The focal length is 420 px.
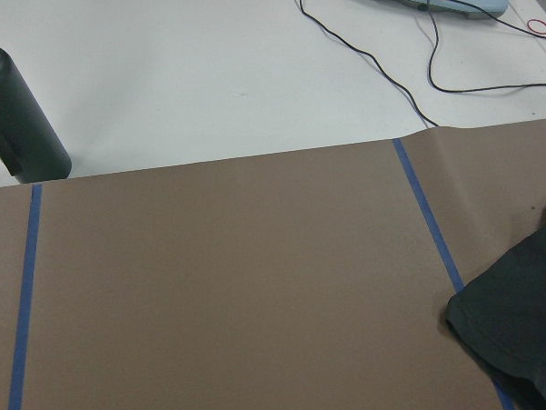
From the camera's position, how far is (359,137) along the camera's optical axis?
598 millimetres

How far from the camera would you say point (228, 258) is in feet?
1.15

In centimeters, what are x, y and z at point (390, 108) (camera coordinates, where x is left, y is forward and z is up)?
(-17.7, 64.3, 14.6)

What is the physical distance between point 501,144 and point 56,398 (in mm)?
492

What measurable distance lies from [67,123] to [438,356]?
1.636 ft

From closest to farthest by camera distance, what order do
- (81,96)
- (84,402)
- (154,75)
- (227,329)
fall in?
(84,402), (227,329), (81,96), (154,75)

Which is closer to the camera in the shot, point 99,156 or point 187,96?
point 99,156

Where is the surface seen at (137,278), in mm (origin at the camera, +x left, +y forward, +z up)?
(106, 331, -58)

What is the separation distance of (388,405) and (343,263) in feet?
0.38

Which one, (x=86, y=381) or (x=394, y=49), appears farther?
(x=394, y=49)

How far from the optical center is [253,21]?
0.72 m

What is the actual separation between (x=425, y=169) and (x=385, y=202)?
0.216 feet

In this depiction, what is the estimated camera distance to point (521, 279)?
371mm

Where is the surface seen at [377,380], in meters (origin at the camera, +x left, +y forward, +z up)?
(-0.077, 0.309, -0.129)

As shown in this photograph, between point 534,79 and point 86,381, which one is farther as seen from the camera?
point 534,79

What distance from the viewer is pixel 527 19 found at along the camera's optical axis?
31.72 inches

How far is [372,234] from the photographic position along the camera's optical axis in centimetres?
38.2

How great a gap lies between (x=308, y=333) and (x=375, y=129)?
376mm

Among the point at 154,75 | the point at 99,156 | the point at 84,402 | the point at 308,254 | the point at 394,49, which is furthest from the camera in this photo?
the point at 394,49

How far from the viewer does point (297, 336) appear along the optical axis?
32.0 cm

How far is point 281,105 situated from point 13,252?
0.40 meters

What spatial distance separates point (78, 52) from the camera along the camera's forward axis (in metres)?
0.62

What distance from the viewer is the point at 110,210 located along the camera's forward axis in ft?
1.19
